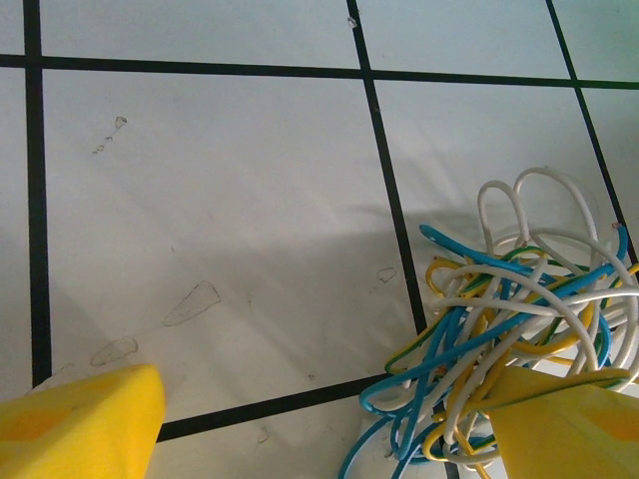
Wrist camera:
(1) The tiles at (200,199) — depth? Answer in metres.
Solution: 0.110 m.
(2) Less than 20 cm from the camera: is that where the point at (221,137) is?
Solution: Yes.
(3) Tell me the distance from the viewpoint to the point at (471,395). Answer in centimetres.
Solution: 8.9 cm.
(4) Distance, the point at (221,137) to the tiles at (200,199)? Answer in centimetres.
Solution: 2.0 cm.
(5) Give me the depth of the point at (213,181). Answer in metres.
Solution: 0.112 m.
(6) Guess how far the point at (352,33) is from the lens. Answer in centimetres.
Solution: 14.0 cm.
